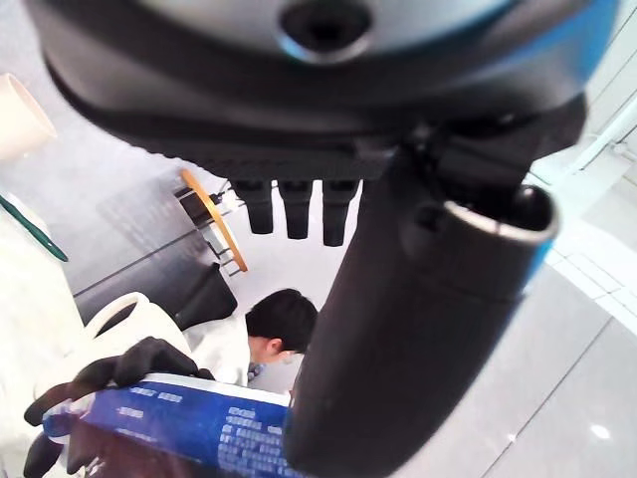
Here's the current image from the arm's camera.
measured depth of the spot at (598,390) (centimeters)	84.0
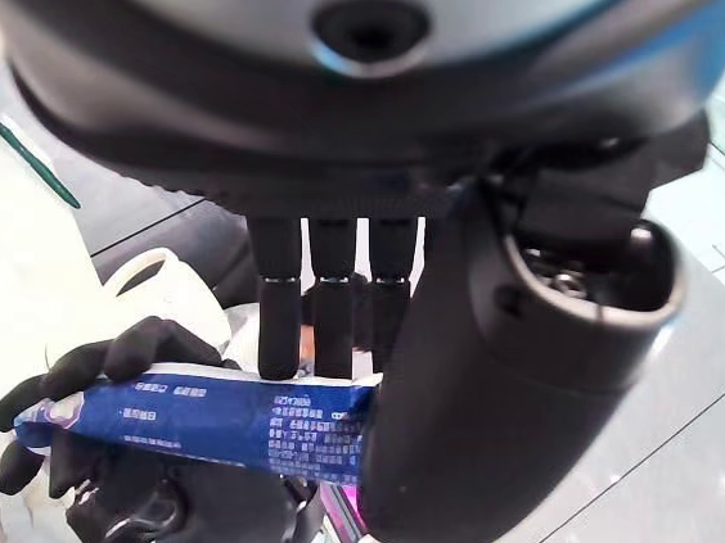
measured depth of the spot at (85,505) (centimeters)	15.7
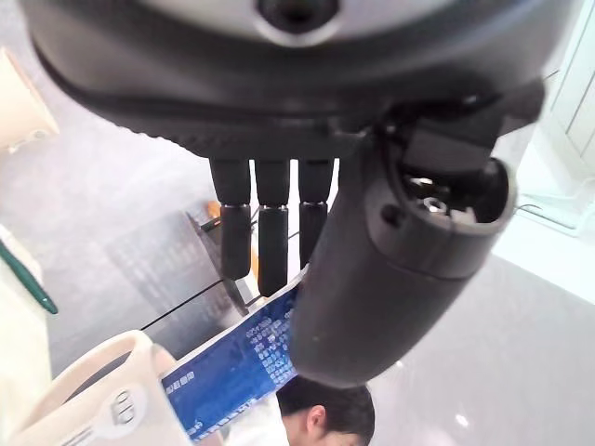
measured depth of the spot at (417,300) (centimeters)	6.8
